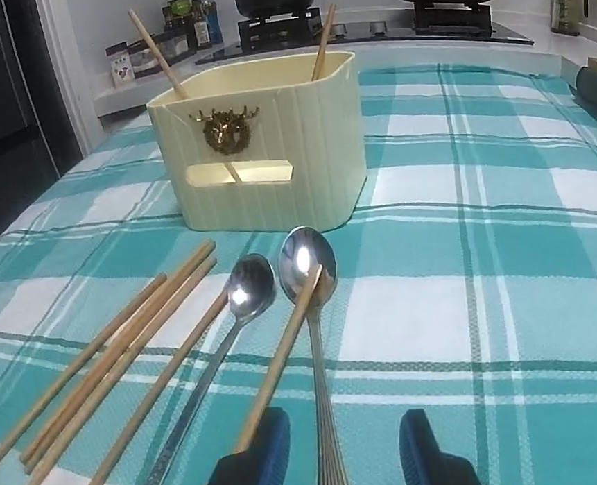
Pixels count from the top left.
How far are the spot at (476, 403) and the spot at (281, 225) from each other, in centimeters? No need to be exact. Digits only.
21
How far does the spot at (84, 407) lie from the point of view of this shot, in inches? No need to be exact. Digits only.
9
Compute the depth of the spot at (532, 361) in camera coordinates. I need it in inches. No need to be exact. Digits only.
8
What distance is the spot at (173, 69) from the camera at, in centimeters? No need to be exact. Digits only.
99
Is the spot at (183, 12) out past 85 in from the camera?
No.
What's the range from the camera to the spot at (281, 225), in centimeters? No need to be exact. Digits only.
35
